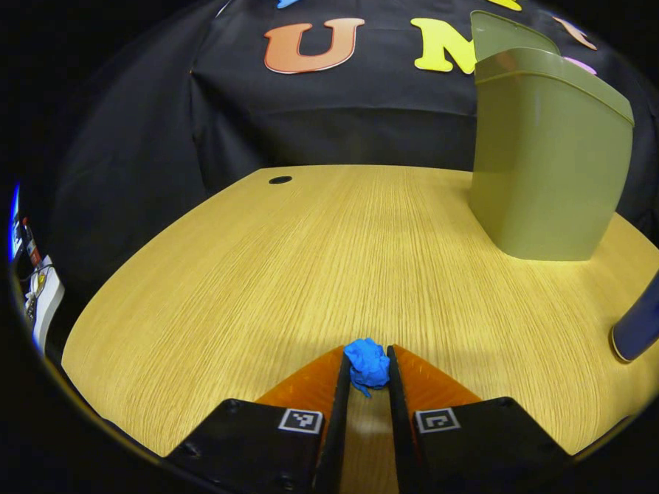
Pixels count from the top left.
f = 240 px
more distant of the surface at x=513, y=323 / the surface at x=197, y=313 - the surface at x=197, y=313
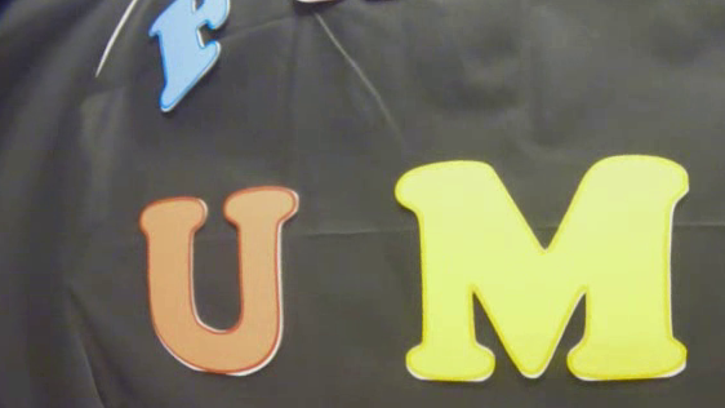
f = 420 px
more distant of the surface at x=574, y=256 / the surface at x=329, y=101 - the surface at x=329, y=101
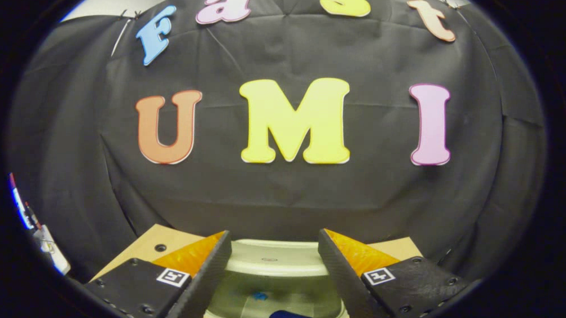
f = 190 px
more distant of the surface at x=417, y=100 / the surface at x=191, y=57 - the surface at x=191, y=57
